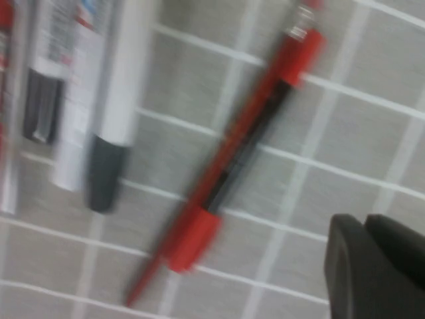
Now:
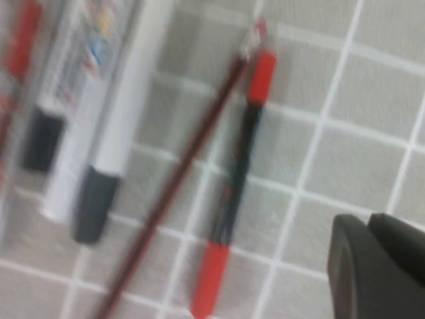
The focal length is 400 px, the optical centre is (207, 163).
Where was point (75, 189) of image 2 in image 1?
[83, 158]
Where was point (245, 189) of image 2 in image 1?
[255, 155]
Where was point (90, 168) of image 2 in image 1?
[96, 137]
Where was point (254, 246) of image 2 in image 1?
[260, 207]
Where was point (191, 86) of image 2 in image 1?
[202, 45]
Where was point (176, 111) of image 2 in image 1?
[185, 74]
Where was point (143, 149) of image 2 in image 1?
[150, 113]
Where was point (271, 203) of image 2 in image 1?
[280, 168]
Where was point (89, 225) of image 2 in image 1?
[101, 193]
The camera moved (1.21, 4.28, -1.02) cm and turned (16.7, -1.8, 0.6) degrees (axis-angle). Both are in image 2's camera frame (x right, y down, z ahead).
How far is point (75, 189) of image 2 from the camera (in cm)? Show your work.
In image 1: (83, 158)
Lens distortion: small
Without the rotation = (83, 158) rotated by (-16.7, 1.8, -0.6) degrees = (93, 278)
Shift in y = 278 - 189 = 89 px
Pixels from centre = 278 - 163 = 115 px
Depth = (focal length * move down - pixels from centre * move ahead) / shift = (400 * 4.28 - 115 * (-1.02)) / 89 = (1712 - (-117.3)) / 89 = 1829.3 / 89 = 20.6 cm
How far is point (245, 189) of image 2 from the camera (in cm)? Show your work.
In image 1: (255, 155)
Lens distortion: small
Without the rotation = (255, 155) rotated by (-16.7, 1.8, -0.6) degrees = (270, 274)
Shift in y = 274 - 189 = 85 px
Pixels from centre = 274 - 163 = 111 px
Depth = (focal length * move down - pixels from centre * move ahead) / shift = (400 * 4.28 - 111 * (-1.02)) / 85 = (1712 - (-113.22)) / 85 = 1825.22 / 85 = 21.5 cm
